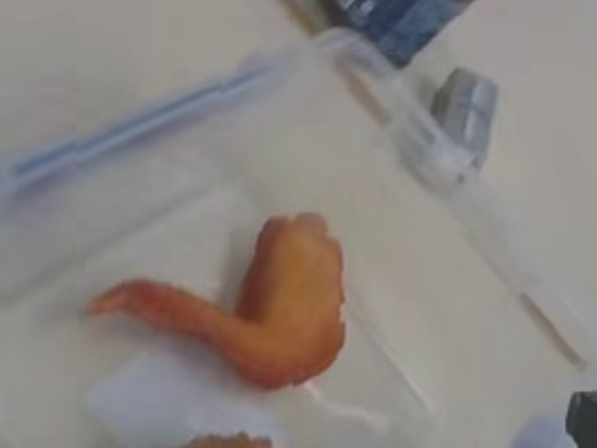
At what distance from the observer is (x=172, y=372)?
0.234 meters

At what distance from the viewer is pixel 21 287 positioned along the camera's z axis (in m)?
0.218

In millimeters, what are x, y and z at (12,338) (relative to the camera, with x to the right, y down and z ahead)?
(-69, 28, 208)

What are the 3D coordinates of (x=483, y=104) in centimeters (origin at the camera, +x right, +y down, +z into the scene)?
(8.0, -5.1, 40.6)

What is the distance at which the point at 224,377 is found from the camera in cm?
24.6

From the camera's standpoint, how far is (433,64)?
43.2 cm

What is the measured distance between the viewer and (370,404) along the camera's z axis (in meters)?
0.277

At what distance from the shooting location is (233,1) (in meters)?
0.341

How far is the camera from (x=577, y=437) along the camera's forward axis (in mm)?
100

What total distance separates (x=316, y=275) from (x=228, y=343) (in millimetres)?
40

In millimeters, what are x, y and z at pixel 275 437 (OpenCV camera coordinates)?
(-6, 59, 241)

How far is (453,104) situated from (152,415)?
8.93 inches

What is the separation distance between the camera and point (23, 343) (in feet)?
0.688

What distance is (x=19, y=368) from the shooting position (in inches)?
8.06
